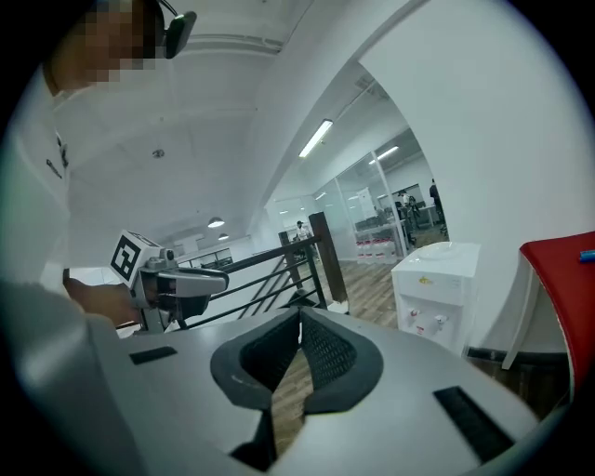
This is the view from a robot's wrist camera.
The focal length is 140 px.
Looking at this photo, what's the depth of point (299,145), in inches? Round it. 60 in.
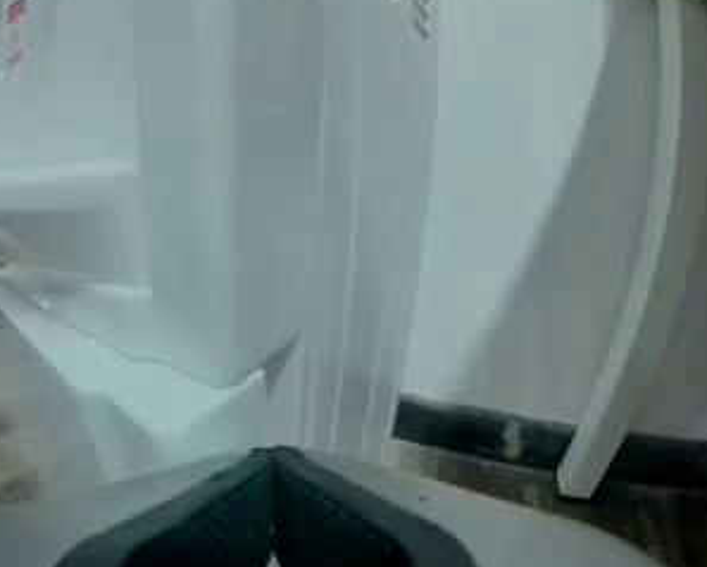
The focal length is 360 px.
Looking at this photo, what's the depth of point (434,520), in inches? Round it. 3 in.
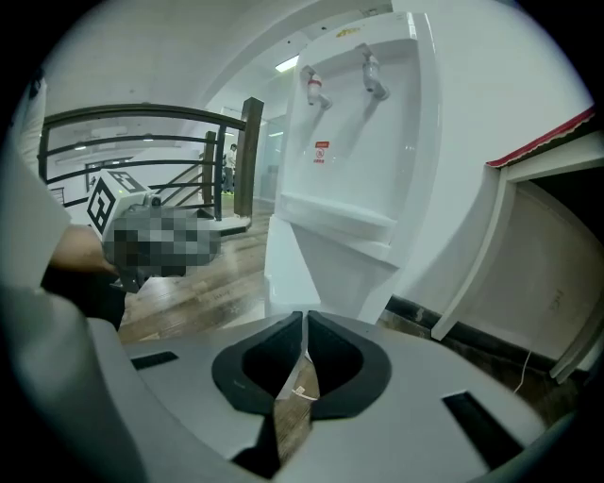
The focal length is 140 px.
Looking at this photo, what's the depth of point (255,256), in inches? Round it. 37 in.
